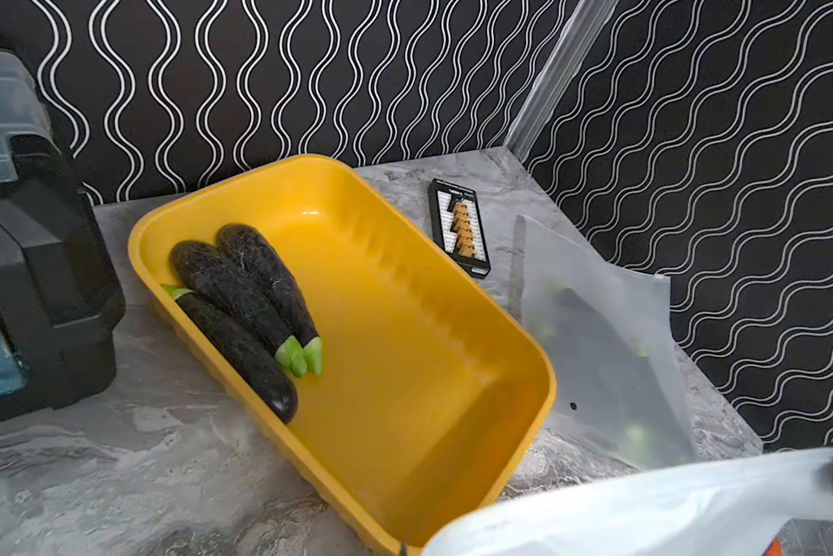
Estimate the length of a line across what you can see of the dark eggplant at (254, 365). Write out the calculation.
Actual size ≈ 13.9 cm
Edges: (187, 289), (295, 411)
Apparent size = sqrt((295 - 187)^2 + (411 - 289)^2) = 163 px
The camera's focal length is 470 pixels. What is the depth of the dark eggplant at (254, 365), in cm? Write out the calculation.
Distance from the camera = focal length * actual size / apparent size = 470 * 13.9 / 163 = 40.1 cm
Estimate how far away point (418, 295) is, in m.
0.522
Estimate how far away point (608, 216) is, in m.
0.772
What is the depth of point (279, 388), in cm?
38.1
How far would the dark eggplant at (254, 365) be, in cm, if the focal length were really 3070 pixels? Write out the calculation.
Distance from the camera = focal length * actual size / apparent size = 3070 * 13.9 / 163 = 261.8 cm
